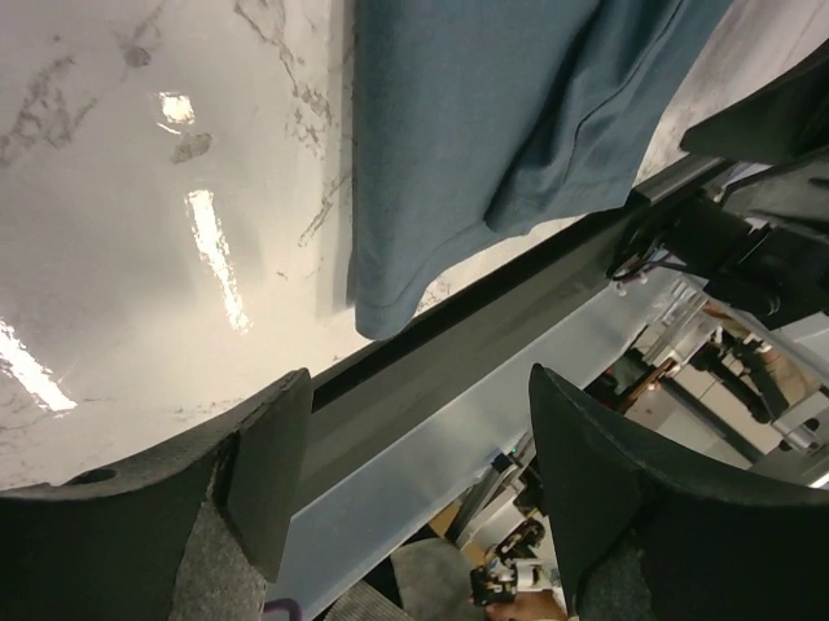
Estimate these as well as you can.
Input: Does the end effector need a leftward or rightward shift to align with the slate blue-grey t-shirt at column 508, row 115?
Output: Right.
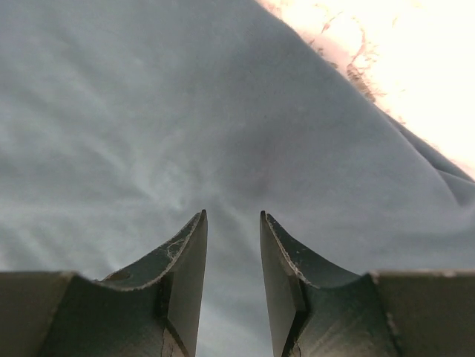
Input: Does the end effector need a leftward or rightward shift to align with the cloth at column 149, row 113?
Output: Left.
